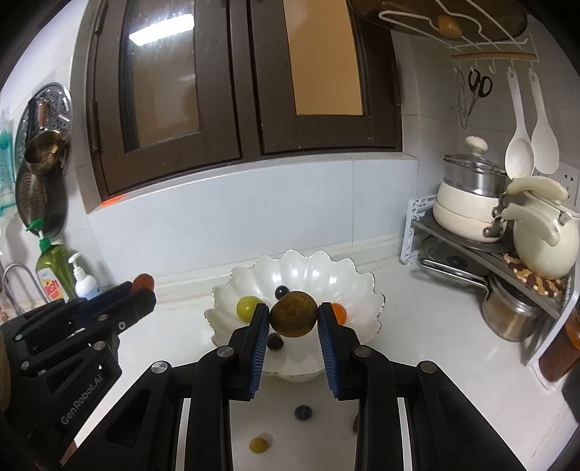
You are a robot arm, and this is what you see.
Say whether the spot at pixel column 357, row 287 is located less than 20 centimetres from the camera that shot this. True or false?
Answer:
false
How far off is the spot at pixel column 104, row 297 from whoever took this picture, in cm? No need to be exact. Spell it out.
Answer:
eleven centimetres
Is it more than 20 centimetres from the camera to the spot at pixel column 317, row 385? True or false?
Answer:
true
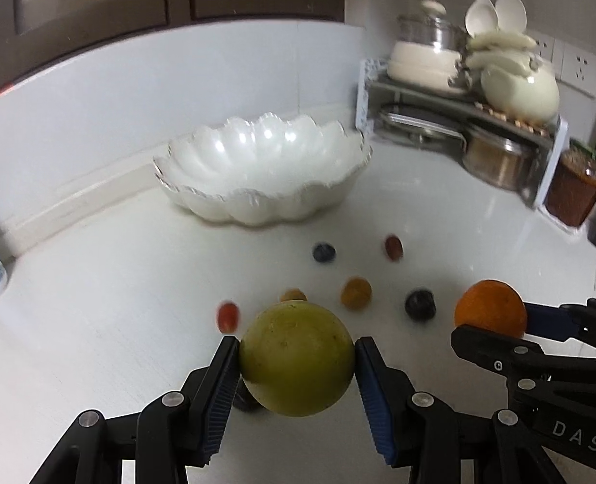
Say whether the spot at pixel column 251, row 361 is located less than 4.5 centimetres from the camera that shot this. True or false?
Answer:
false
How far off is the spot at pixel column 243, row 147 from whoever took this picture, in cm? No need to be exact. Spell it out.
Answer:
forty-eight centimetres
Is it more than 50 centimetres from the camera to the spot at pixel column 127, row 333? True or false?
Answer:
false
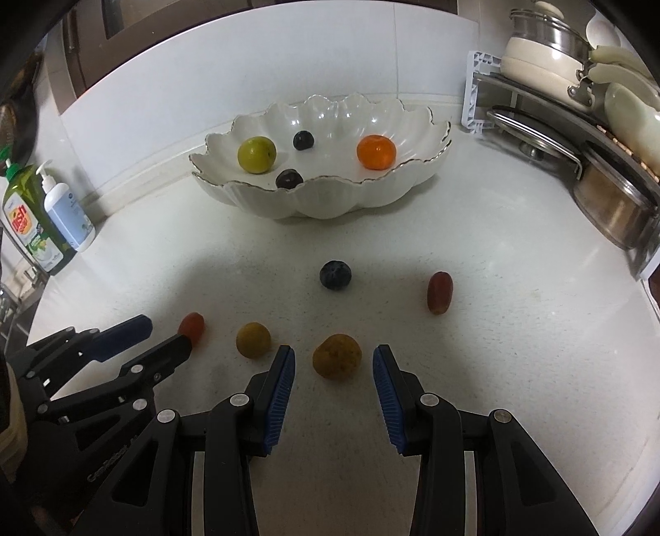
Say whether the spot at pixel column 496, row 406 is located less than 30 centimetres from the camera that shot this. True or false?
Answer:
true
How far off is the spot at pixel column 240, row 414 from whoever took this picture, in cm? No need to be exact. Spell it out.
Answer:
seven centimetres
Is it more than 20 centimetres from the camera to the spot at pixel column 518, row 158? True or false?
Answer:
true
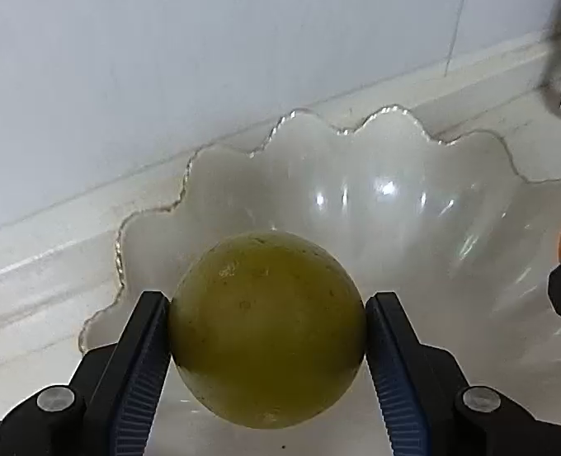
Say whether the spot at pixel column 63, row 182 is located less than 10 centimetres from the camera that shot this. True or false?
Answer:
false
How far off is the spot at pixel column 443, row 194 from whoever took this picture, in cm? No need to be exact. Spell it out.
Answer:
thirty-one centimetres
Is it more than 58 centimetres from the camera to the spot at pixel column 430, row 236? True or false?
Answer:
false
